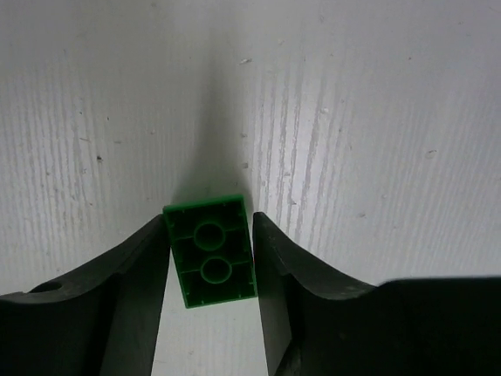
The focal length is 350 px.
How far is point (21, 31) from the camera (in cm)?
12.9
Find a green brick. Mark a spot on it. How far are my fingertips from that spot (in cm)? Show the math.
Where the fingertips would meet: pixel (211, 220), depth ≈ 14.9 cm
Green brick: pixel (209, 230), depth ≈ 14.5 cm
Forward = object depth − fingertip depth = 14.5 − 14.9 = -0.4 cm
Right of the fingertips ≈ -0.1 cm
Down from the fingertips ≈ 0.4 cm
Straight-line distance = √(forward² + right² + down²) = √((-0.4)² + (-0.1)² + 0.4²) = 0.6 cm
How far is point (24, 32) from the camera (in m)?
0.130
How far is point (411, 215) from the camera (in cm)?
16.5
